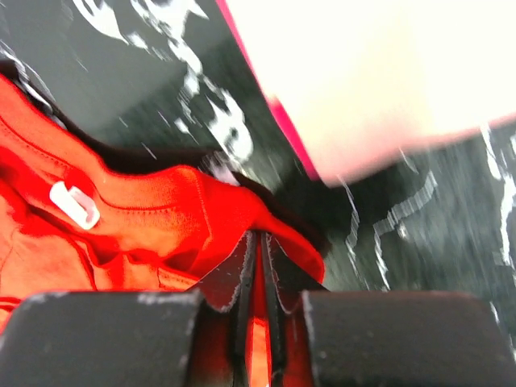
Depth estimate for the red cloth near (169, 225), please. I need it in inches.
Roughly 5.6 inches.
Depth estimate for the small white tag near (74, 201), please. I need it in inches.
Roughly 6.0 inches.
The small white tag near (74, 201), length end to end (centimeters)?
I make the small white tag near (74, 201) about 2.9 centimeters.
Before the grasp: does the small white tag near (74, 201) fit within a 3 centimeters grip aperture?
yes
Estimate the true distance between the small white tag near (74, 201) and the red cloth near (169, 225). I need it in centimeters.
It's about 5.1 centimeters.
